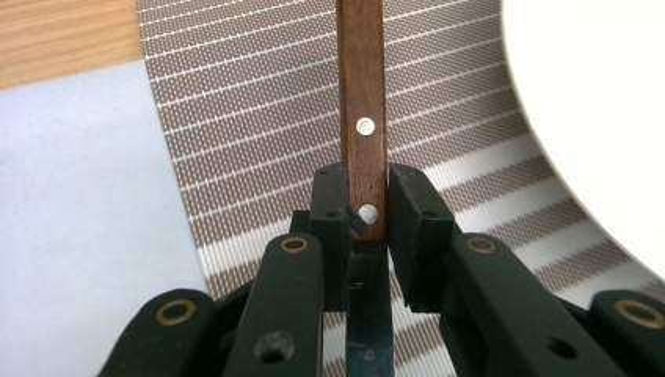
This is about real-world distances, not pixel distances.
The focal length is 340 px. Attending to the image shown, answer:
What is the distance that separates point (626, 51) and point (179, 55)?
0.702 feet

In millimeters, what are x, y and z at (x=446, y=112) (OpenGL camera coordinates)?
(52, 35, -157)

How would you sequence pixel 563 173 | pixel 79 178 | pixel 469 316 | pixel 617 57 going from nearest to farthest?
pixel 469 316
pixel 563 173
pixel 79 178
pixel 617 57

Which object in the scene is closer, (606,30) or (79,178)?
(79,178)

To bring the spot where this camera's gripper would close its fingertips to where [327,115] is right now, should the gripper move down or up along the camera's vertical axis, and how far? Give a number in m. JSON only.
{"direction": "up", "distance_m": 0.034}

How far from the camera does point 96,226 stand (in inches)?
5.18

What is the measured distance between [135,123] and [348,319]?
0.12m

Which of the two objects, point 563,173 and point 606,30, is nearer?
point 563,173

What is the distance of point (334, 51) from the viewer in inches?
6.30

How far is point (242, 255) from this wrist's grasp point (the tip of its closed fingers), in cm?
5.6

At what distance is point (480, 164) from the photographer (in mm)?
152

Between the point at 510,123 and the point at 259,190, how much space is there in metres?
0.12

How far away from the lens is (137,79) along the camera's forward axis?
14.9 centimetres

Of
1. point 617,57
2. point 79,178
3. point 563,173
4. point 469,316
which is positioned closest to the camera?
point 469,316

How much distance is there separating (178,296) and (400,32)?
0.507ft

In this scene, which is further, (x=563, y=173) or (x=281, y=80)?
(x=281, y=80)

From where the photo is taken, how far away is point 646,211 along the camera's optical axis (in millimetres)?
127

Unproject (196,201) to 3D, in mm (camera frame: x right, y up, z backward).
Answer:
(-55, -5, -137)

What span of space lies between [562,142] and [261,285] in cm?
11.8

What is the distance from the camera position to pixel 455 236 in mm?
77

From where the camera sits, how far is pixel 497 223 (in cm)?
14.6

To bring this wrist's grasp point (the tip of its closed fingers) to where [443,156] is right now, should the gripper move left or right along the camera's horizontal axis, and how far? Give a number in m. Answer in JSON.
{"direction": "right", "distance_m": 0.039}

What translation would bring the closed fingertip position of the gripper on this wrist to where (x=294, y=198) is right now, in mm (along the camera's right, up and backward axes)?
(-26, -2, -29)

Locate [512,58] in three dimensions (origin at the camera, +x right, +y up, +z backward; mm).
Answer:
(66, 48, -125)

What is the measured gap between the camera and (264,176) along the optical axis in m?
0.14

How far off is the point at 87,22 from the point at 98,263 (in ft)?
0.40

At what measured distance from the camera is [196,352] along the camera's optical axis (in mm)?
52
